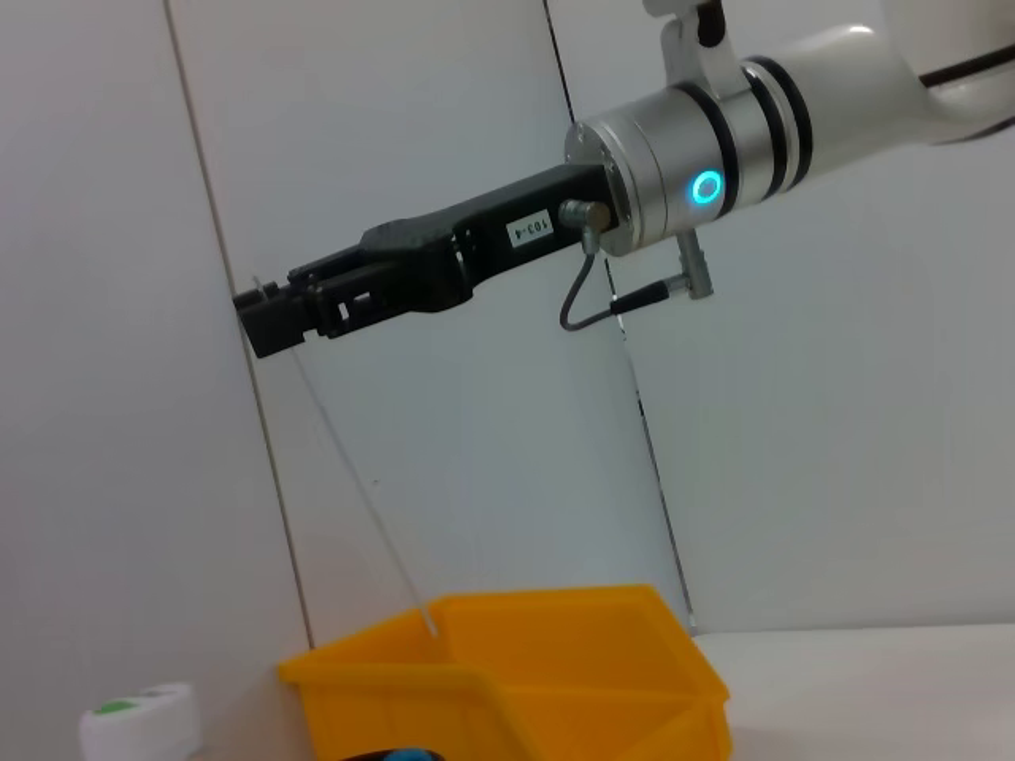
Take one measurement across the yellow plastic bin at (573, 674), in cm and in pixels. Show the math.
Physical size ≈ 25.2 cm
Opposite edges: (281, 673), (714, 673)
Apparent size = 714 - 281 = 433 px
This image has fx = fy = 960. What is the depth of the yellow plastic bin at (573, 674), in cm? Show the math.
Depth = focal length * physical size / apparent size = 960 * 25.2 / 433 = 55.9 cm
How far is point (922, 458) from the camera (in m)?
0.749
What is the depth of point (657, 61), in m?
0.851
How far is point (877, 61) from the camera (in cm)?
41.1
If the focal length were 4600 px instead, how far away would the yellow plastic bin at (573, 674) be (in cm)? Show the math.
Depth = focal length * physical size / apparent size = 4600 * 25.2 / 433 = 267.7 cm
